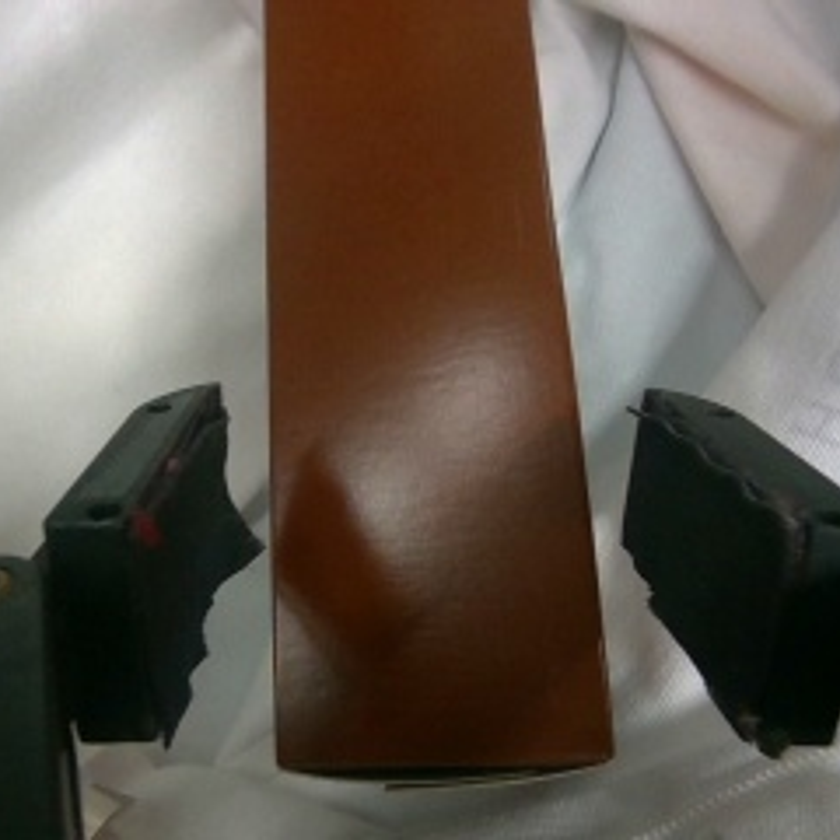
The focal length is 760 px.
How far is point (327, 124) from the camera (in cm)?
13.4
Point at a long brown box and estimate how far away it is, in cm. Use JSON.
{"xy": [435, 575], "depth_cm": 11.2}
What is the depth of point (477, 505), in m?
0.114
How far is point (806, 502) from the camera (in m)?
0.073
